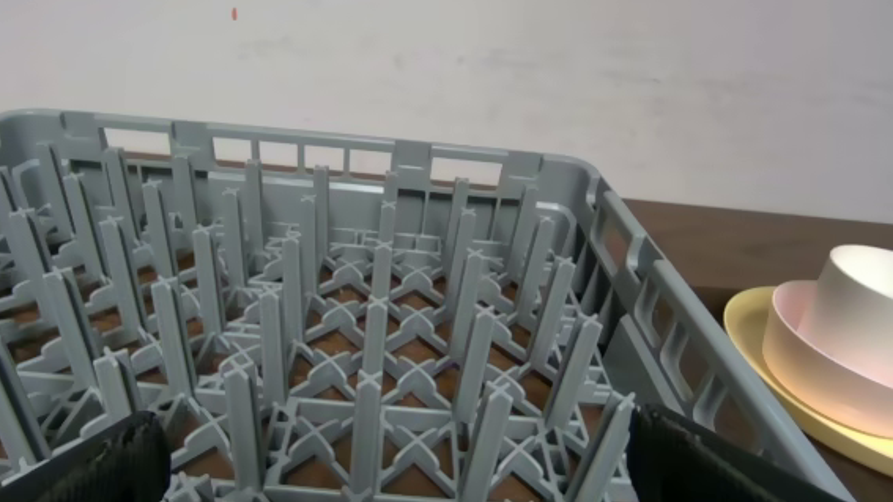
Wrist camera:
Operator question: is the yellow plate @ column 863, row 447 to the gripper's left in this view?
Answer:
No
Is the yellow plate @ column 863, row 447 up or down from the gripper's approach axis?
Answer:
It's down in the gripper's frame.
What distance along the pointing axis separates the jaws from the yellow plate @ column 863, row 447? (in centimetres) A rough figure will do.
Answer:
About 14cm along the axis.
